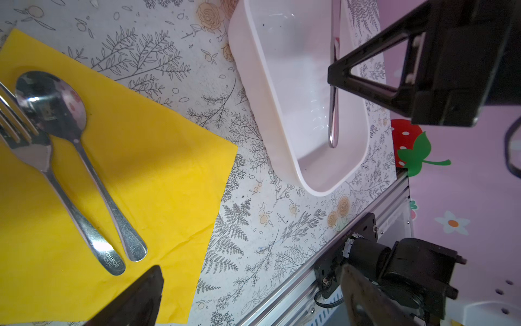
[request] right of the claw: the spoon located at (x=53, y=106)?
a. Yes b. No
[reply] b
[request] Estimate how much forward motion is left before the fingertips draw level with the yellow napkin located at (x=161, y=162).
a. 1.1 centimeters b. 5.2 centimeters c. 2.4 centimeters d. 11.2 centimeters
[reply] d
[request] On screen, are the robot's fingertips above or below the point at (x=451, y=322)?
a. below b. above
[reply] b
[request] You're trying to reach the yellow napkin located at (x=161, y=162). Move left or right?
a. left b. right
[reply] a
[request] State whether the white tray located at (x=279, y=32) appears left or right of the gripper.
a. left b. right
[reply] b
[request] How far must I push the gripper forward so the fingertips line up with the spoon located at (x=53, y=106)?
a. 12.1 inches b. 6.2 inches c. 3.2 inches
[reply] c
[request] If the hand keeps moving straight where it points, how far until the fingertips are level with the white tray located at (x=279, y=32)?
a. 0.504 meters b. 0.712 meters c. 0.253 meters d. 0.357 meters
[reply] c
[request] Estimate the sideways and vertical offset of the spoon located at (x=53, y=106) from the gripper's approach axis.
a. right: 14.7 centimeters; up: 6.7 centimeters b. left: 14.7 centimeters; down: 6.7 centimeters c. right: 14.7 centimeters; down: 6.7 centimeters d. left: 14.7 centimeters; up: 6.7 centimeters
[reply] d
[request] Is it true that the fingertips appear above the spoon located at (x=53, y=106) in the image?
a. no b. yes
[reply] a
